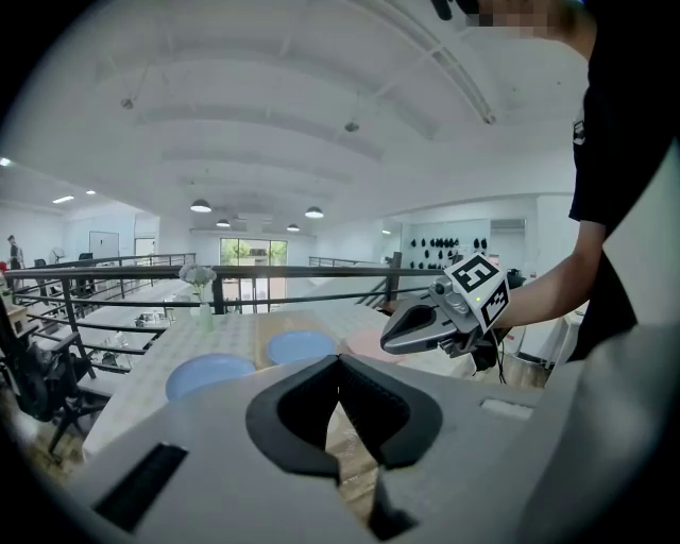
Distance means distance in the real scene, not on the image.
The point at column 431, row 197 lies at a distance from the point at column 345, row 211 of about 2.3 m.
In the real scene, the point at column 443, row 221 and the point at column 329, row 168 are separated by 3.1 m, point to point.
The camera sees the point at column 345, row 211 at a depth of 4.3 m.
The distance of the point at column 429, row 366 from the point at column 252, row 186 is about 4.9 m.
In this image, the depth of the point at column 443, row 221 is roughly 3.5 m.
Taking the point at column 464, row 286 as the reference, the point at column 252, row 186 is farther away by 3.5 m.
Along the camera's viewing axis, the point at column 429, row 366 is 0.5 m out.
